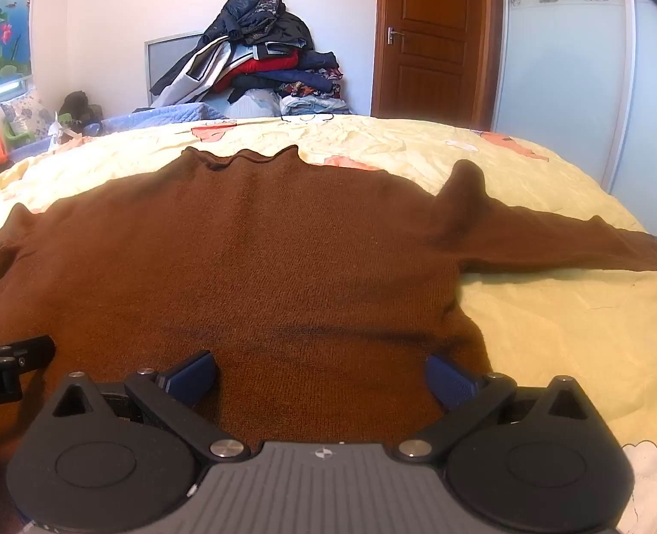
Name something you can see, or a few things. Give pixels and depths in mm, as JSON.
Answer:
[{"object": "sweater", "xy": [249, 259], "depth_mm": 192}, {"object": "collar", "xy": [245, 158], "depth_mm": 352}, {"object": "bedspread", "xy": [562, 336], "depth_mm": 159}]

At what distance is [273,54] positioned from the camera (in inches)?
61.29

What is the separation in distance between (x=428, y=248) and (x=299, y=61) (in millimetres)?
1967

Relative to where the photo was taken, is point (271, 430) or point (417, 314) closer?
point (271, 430)

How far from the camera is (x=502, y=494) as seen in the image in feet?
0.123

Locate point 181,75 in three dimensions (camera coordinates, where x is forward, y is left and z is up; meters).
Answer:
(1.416, 0.807, 1.077)

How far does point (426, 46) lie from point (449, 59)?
0.705 feet

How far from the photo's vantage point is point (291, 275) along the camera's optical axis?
0.596 feet

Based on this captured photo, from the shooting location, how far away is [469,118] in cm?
221.2

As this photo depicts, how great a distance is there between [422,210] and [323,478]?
0.235 meters

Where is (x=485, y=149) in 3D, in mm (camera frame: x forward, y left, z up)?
(476, -267, 202)

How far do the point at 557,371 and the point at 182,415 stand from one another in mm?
181

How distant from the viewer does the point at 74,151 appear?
51.6 cm

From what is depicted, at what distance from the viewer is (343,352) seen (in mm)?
142

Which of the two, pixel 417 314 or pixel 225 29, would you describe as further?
pixel 225 29

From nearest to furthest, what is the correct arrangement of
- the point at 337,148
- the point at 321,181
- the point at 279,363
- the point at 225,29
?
the point at 279,363 < the point at 321,181 < the point at 337,148 < the point at 225,29

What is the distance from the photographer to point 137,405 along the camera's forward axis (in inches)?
2.68

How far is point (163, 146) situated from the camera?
17.72 inches
